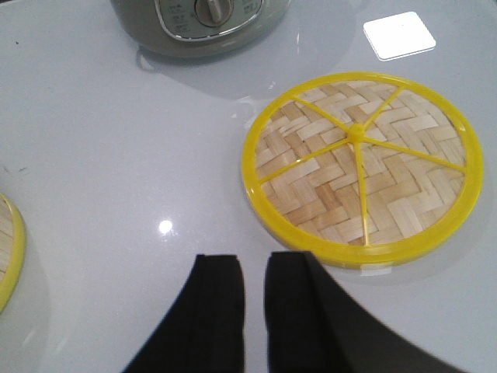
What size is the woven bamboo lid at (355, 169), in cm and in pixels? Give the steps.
True size ~ 21.5 cm
Edge pixels: (242, 169), (482, 169)
Apparent size = 482 - 242 = 240 px
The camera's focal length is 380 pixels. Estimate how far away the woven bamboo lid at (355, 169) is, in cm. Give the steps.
Depth = focal length * true size / apparent size = 380 * 21.5 / 240 = 34.0 cm
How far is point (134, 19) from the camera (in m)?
0.45
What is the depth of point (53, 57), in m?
0.56
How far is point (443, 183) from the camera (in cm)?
33.2
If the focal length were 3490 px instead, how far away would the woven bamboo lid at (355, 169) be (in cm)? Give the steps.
Depth = focal length * true size / apparent size = 3490 * 21.5 / 240 = 312.6 cm
